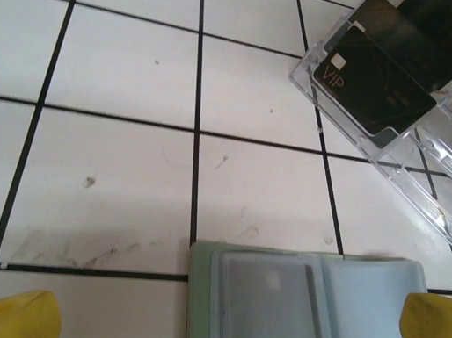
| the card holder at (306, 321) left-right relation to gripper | right |
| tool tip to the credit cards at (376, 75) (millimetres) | 244 |
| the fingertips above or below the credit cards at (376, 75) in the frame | below |
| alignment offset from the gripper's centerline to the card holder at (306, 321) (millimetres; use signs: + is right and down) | 45, 88 |
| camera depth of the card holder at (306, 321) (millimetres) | 199 |
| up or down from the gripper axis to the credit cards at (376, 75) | up |
